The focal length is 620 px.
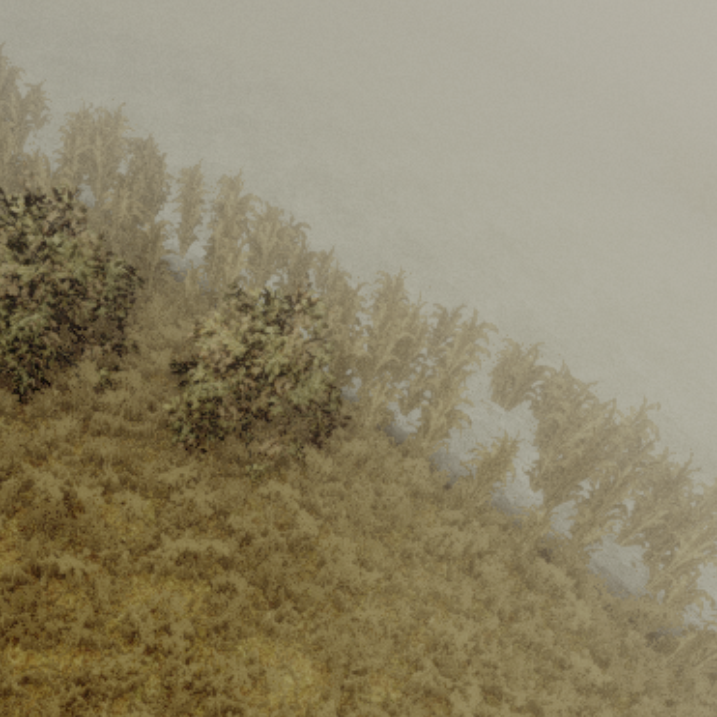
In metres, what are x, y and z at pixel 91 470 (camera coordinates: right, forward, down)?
(-4.07, 8.86, 1.71)

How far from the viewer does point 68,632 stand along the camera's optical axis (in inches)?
254

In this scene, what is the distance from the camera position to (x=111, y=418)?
31.7 feet

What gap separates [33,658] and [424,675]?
4.83 meters

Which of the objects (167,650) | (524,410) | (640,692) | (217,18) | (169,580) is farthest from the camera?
(217,18)

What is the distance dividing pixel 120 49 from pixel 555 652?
3074cm

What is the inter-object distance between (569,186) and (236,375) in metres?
30.8

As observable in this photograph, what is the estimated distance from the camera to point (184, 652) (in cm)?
712

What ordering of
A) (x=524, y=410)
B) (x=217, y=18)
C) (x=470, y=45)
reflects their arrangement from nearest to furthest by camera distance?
(x=524, y=410)
(x=217, y=18)
(x=470, y=45)

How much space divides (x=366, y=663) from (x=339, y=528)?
256 cm

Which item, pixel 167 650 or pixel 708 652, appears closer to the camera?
pixel 167 650

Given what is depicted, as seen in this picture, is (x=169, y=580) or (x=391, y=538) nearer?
(x=169, y=580)

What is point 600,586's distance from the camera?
1031 centimetres

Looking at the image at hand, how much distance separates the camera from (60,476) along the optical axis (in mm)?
8409

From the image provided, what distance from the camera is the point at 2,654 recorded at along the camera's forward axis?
6.13 meters

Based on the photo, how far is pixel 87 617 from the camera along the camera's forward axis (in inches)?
268

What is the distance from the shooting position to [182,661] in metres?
6.65

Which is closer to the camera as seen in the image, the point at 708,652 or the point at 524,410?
the point at 708,652

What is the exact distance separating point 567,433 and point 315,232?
34.8ft

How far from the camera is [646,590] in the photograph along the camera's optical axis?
11.2 metres

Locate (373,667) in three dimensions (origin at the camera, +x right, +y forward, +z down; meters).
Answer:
(0.20, 7.62, 4.05)
